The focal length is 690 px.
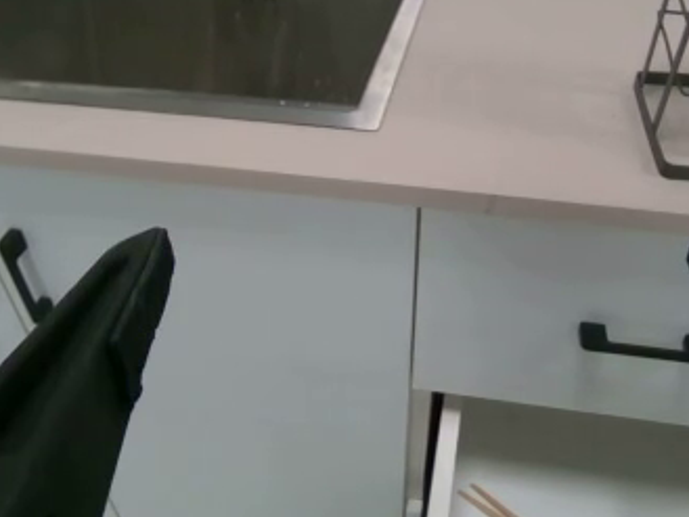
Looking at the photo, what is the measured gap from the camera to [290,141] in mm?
508

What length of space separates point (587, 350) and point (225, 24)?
2.006 ft

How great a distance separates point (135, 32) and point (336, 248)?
1.825 ft

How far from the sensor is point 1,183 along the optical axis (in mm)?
555

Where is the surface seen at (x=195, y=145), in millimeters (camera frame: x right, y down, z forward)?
(-106, -81, 505)

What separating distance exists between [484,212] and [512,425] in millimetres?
396

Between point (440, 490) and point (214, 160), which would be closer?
point (214, 160)

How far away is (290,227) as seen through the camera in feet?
1.703

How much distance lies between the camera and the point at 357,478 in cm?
71.7

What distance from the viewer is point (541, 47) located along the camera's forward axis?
2.088ft

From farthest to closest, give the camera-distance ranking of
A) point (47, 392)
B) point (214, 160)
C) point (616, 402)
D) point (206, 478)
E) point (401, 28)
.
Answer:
point (206, 478) → point (401, 28) → point (616, 402) → point (214, 160) → point (47, 392)

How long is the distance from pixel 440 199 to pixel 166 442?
456mm

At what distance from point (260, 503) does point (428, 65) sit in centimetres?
51.5

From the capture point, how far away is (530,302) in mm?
518

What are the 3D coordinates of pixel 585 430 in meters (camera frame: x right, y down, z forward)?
(0.277, 0.197, 0.765)

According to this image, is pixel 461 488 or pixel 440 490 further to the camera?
pixel 461 488

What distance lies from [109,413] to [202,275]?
1.561ft

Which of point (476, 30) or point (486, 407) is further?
point (486, 407)

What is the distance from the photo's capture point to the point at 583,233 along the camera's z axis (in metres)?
0.465

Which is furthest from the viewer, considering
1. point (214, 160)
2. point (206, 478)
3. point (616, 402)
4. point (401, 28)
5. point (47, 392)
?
point (206, 478)

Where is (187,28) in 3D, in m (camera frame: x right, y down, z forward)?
(-0.198, -0.292, 0.902)

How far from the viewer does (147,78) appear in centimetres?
95.1

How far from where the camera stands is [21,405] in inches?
3.52
